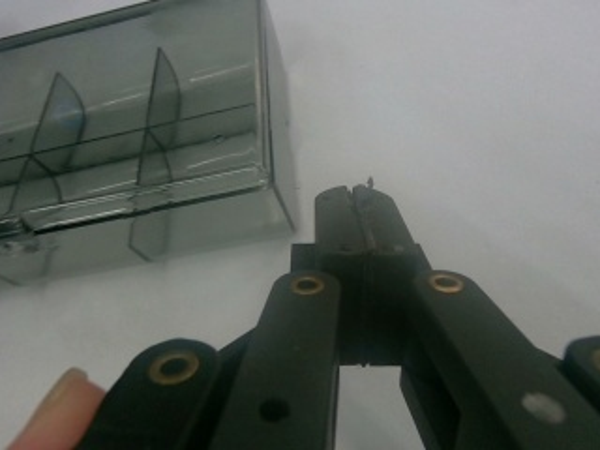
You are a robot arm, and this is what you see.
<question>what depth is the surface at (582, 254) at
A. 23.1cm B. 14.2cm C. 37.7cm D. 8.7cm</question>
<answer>B</answer>
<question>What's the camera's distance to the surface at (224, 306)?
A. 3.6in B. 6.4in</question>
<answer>B</answer>
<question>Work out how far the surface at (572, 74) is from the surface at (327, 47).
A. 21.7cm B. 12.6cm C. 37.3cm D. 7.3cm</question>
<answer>B</answer>
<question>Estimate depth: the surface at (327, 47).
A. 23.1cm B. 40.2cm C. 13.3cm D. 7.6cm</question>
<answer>A</answer>
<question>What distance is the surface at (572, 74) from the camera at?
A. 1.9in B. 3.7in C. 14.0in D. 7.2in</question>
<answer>D</answer>
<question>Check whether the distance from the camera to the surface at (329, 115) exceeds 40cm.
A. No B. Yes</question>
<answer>A</answer>
